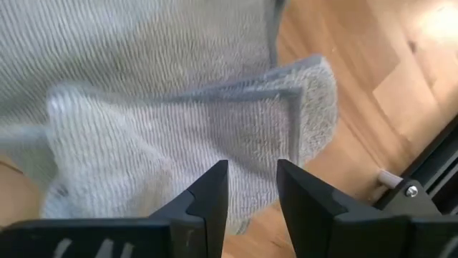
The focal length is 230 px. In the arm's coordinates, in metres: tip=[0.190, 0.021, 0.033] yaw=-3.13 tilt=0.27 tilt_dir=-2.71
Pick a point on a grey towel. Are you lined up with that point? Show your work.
Grey towel: pixel (251, 172)
Going straight down, the gripper lands at: (236, 146)
Error right in the image: about 0.010 m
Error up in the image: about -0.016 m
Image right, in the arm's axes = (cos(yaw), sin(yaw)) = (cos(-3.13), sin(-3.13)) = (-1.000, -0.012)
Image up, in the arm's axes = (-sin(yaw), cos(yaw)) = (0.012, -1.000)
Move = error right * image right + error up * image up = 0.010 * (-1.000, -0.012) + (-0.016) * (0.012, -1.000) = (-0.010, 0.016) m
Goal = tip + move = (0.190, 0.021) + (-0.010, 0.016) = (0.180, 0.037) m
Distance to move = sqrt((-0.010)^2 + 0.016^2) = 0.019 m
Lined up (within 0.02 m)? 0.019 < 0.02, so yes
